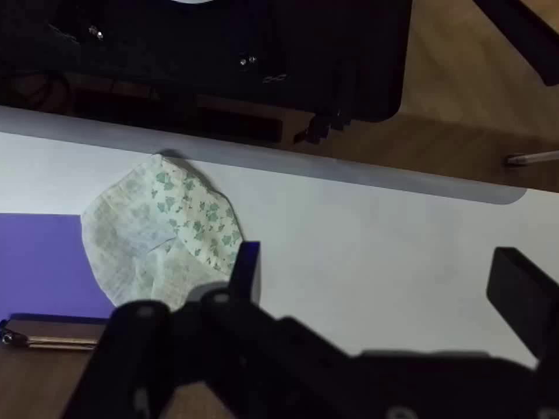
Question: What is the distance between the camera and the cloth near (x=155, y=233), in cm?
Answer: approx. 59cm

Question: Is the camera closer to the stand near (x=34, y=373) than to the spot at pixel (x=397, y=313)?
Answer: yep

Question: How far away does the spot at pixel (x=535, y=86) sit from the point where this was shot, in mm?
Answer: approx. 1480mm

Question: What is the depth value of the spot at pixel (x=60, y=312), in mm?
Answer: approx. 581mm

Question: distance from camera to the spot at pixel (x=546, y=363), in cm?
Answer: approx. 8cm

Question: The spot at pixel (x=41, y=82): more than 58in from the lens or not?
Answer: nope

